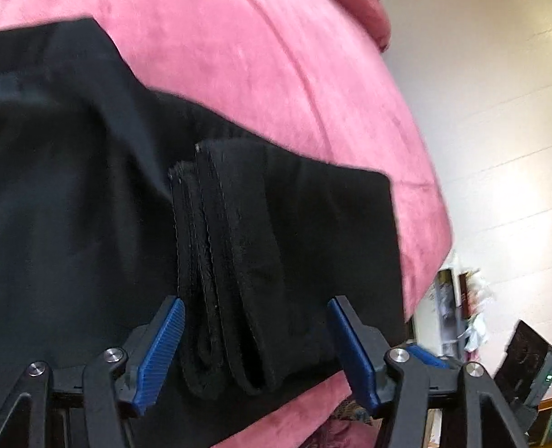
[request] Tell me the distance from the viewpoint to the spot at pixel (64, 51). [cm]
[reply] Looks like 10.3 cm.
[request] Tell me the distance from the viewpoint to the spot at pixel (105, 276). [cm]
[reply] Looks like 10.7 cm.
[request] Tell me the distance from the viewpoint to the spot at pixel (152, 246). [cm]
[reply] Looks like 12.7 cm.
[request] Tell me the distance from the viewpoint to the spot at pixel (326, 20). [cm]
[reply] Looks like 57.4 cm.
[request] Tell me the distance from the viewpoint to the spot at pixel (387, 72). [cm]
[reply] Looks like 95.5 cm.
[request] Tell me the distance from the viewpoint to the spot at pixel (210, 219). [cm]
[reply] Looks like 13.5 cm.
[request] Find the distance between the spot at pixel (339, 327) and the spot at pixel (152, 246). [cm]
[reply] About 9.5 cm, straight-line.
